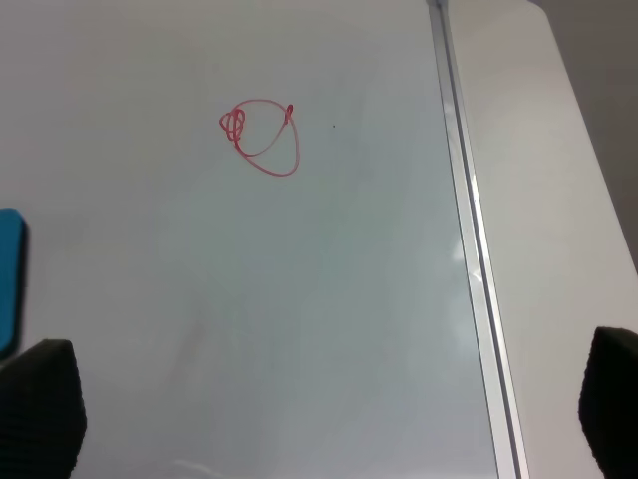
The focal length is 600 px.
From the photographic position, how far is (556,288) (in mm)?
453

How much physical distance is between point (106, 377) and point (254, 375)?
0.095 m

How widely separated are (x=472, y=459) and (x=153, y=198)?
0.302 meters

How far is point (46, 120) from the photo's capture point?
524 millimetres

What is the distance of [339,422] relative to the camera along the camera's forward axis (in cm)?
38.1

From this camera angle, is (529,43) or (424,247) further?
(529,43)

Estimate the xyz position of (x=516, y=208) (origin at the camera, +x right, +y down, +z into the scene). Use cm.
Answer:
(16.6, -2.9, 50.1)

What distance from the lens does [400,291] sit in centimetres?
44.1

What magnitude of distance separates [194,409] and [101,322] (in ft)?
0.302

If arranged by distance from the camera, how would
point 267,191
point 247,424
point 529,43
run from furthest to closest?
1. point 529,43
2. point 267,191
3. point 247,424

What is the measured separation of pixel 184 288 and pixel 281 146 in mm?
161

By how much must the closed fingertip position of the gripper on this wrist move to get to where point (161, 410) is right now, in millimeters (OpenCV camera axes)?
(-102, 74, 260)

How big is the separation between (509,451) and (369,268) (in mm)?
156

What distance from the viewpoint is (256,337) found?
1.356 feet

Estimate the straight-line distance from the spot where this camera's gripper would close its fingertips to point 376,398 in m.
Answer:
0.282

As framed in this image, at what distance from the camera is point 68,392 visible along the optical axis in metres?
0.112

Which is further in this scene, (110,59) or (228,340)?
(110,59)

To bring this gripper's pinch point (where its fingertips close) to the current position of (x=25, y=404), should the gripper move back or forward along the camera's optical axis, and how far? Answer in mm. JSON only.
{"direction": "back", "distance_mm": 23}

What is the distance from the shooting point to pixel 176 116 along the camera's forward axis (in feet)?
1.764

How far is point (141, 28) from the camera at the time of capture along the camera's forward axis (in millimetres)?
613

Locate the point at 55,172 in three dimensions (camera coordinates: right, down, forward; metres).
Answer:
(-0.211, -0.058, 0.490)

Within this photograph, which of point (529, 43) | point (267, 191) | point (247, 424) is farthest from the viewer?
point (529, 43)

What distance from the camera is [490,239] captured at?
48.0cm

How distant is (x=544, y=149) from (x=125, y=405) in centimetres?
41.0

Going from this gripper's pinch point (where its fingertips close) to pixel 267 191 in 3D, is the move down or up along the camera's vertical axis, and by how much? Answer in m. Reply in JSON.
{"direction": "up", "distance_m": 0.074}

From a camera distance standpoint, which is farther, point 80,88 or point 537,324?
point 80,88

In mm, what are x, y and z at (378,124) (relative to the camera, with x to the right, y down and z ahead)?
(56, -108, 546)
